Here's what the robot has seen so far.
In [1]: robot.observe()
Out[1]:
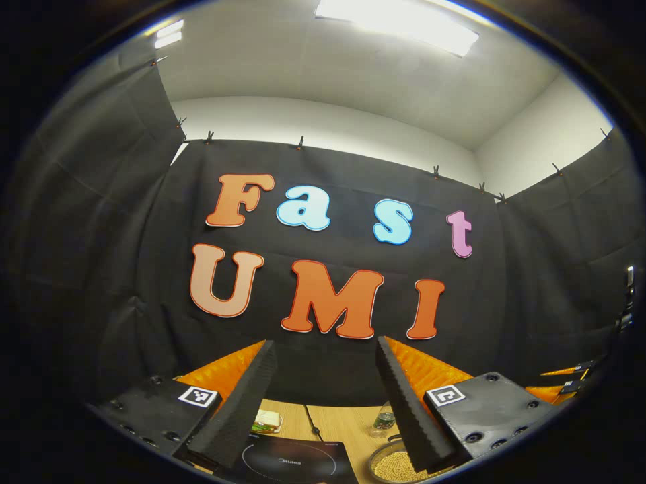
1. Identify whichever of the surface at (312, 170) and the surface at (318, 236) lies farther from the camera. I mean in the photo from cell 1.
surface at (312, 170)
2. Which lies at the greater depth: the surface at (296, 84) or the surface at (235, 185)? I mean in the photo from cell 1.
surface at (296, 84)
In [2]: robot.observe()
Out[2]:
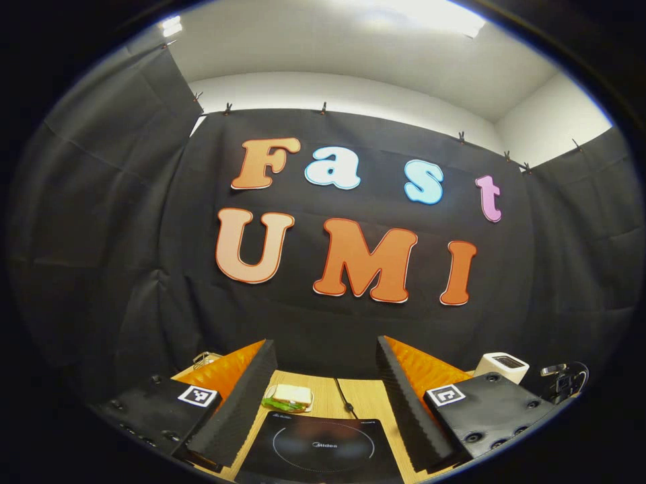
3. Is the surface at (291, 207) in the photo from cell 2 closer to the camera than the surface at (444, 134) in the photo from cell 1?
Yes
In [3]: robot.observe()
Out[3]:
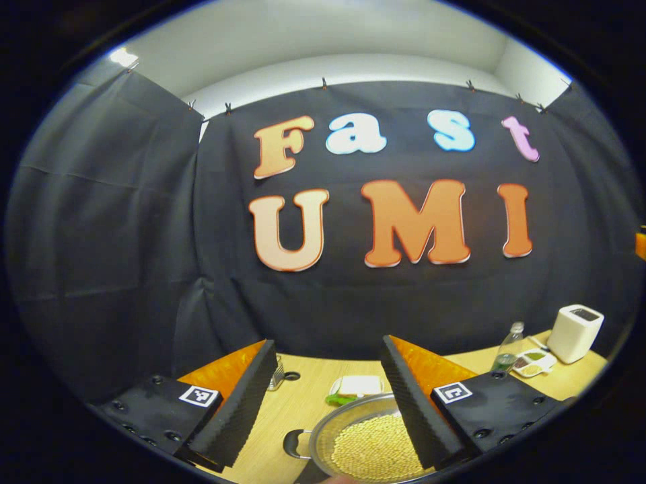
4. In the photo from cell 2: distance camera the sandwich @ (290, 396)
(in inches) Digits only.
17.4
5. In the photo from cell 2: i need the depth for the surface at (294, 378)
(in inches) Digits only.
24.1
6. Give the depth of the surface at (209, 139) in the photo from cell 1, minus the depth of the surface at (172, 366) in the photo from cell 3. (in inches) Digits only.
24.8
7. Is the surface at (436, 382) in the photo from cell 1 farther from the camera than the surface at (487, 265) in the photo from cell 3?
No
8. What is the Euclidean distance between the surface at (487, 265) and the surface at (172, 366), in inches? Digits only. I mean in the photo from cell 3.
46.2
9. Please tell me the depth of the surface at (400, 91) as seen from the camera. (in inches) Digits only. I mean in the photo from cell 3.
27.8
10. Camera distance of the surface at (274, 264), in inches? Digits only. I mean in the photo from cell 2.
30.4
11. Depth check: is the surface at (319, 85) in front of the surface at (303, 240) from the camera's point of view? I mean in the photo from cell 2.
No
